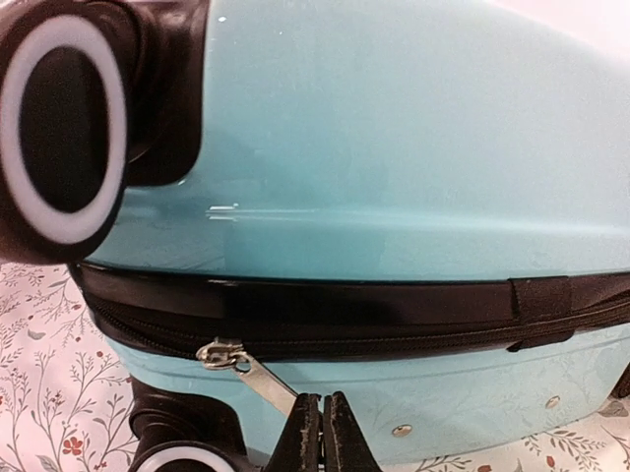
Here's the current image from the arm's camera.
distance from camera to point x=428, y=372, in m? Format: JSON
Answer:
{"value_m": 0.120}
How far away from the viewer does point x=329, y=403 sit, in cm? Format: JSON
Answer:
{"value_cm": 8.4}
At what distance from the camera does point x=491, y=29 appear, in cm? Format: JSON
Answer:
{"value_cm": 7.8}
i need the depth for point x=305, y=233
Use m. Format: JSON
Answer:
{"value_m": 0.094}
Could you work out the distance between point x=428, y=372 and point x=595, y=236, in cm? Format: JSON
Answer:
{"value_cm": 8.6}
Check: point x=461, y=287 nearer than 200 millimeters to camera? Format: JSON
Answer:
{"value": true}
